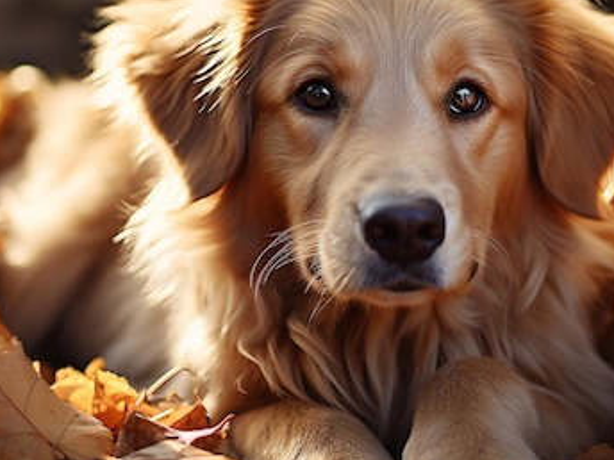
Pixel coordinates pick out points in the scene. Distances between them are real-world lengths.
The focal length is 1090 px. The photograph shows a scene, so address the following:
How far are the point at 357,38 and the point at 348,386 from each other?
0.81 metres

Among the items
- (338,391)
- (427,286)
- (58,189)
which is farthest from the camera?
(58,189)

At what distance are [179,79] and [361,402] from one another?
2.93ft

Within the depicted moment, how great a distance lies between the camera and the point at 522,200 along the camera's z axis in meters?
2.65

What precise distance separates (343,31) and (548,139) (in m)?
0.58

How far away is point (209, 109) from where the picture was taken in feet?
8.64

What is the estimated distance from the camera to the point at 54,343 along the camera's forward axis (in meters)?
3.93

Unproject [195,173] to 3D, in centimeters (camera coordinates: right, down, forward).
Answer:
(-26, -13, 262)

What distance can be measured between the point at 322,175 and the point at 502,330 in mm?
623

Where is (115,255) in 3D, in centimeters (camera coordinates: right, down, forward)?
(-67, 9, 389)

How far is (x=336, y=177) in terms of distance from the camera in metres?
2.26

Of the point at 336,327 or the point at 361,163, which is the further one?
the point at 336,327

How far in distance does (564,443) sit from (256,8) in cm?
124

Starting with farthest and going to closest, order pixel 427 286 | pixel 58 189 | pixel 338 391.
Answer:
pixel 58 189
pixel 338 391
pixel 427 286

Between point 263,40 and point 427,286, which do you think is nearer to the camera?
point 427,286

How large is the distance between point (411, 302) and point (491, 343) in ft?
1.57

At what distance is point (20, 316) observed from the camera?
3.82 metres

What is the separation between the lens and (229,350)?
2.62m

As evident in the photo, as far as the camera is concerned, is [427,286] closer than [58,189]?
Yes

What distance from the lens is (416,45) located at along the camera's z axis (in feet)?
7.97

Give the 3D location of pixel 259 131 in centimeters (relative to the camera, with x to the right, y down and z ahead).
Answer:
(-11, -23, 257)

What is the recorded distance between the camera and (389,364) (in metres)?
2.57

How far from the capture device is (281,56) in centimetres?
252
